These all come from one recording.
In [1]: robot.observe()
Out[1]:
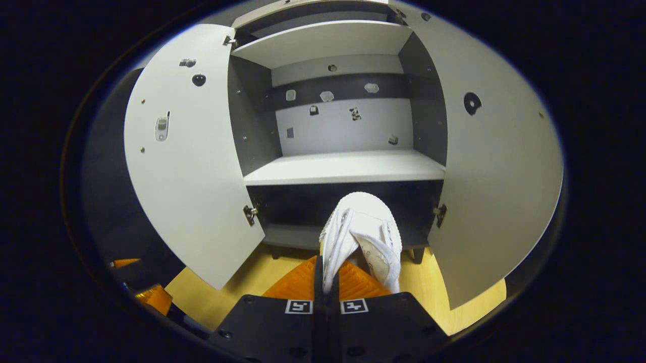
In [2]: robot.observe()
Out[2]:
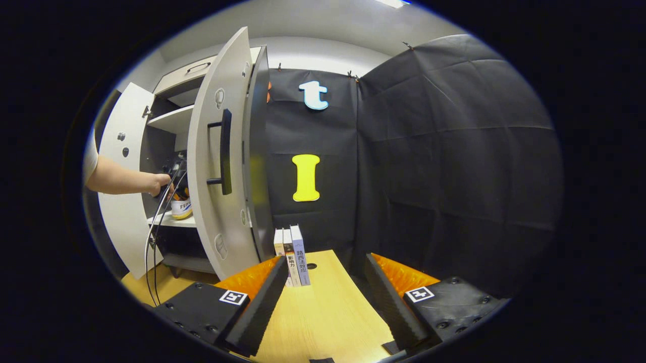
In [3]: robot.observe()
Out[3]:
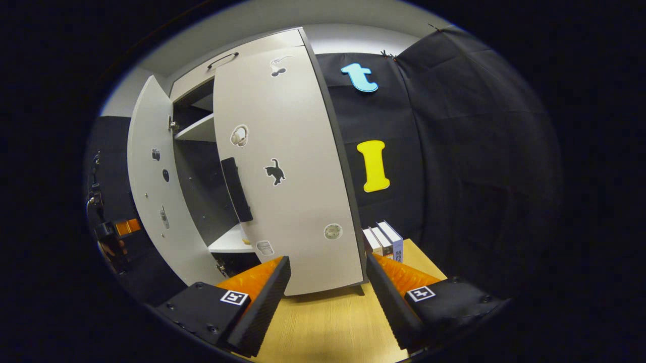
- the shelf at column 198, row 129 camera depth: 0.378 metres
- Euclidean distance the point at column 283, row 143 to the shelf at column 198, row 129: 0.346 metres
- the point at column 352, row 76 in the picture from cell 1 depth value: 0.438 metres
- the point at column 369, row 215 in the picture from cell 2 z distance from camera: 0.999 metres
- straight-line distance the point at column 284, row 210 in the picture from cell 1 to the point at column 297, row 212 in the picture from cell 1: 0.052 metres
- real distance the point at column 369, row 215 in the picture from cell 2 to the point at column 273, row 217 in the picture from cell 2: 0.597 metres
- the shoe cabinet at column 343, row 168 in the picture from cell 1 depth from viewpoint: 0.364 metres
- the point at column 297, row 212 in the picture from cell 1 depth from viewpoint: 0.566 metres
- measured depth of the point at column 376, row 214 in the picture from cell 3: 0.899 metres
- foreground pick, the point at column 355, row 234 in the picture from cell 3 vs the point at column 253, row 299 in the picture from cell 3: the point at column 253, row 299 in the picture from cell 3
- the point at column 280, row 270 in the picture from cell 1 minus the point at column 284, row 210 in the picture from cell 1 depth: -0.142 metres
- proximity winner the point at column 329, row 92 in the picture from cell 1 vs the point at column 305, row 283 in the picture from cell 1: the point at column 305, row 283 in the picture from cell 1
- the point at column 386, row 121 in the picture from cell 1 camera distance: 0.493 metres
